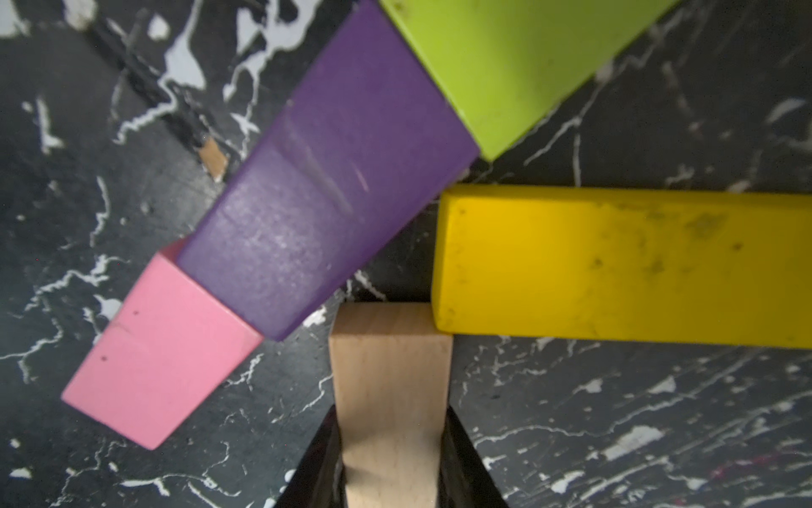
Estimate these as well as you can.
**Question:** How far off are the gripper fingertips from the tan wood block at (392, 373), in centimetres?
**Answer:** 3.4 cm away.

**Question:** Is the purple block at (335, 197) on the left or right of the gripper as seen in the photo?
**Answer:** Hmm, left.

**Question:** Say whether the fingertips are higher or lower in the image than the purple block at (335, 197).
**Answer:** The fingertips are lower in the image.

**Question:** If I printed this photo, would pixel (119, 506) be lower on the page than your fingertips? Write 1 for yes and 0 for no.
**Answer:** 1.

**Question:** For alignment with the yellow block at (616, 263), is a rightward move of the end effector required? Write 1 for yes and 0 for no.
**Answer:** 1

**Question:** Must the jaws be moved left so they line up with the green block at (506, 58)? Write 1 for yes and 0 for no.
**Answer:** 0

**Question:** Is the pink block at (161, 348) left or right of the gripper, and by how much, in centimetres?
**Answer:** 5.8 cm to the left.

